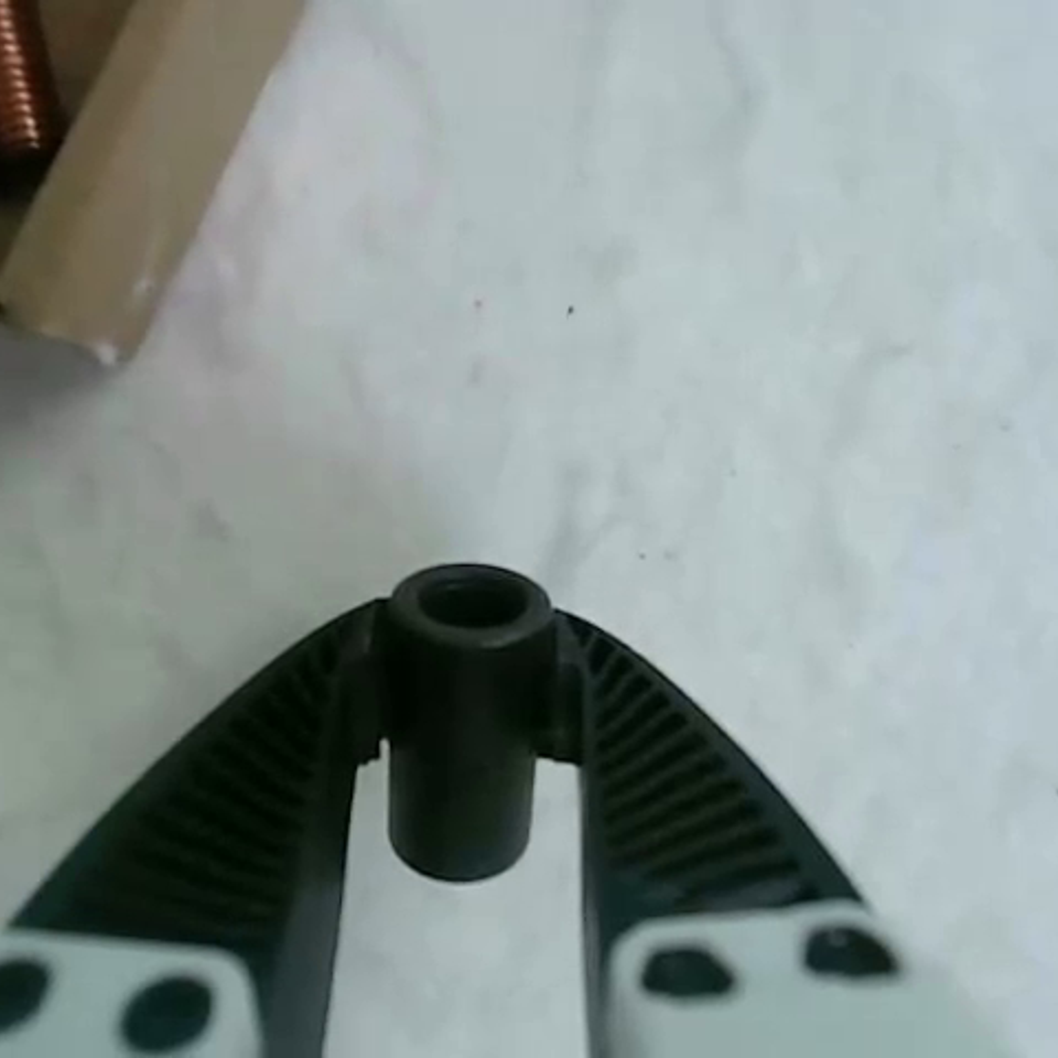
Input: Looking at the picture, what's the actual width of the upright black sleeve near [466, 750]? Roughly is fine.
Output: 21 mm
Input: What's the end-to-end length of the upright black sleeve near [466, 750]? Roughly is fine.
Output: 42 mm
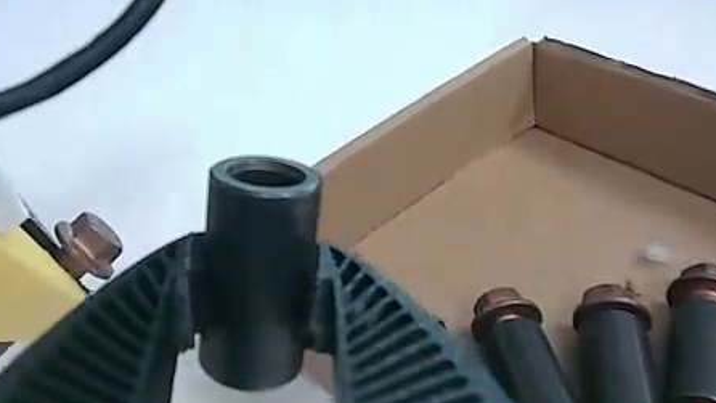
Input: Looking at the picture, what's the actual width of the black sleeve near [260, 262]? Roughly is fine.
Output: 19 mm
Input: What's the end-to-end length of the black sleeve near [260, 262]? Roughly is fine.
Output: 41 mm
